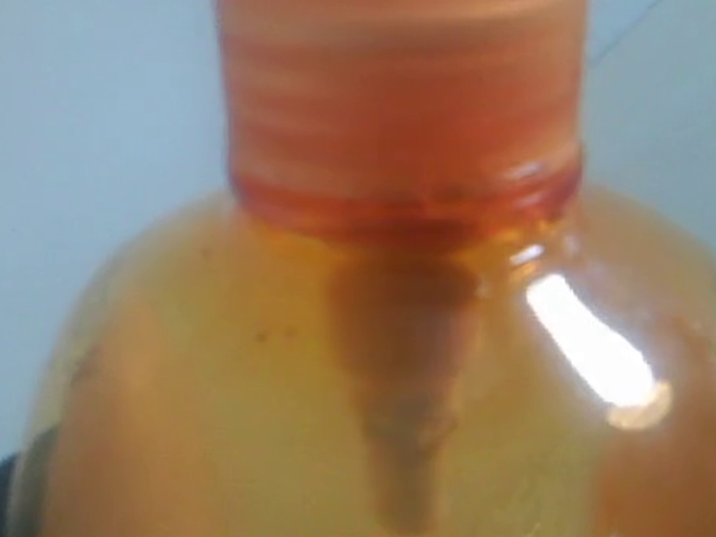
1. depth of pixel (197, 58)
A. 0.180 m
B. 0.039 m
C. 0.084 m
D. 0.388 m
D
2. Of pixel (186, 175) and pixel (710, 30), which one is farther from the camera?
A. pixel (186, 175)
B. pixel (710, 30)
B
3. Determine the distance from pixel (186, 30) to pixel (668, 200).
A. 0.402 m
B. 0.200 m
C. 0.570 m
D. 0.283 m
D
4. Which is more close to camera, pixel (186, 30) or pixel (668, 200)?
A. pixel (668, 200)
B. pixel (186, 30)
B
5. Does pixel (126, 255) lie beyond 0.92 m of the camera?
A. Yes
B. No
B
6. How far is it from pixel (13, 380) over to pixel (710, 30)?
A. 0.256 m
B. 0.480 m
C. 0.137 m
B
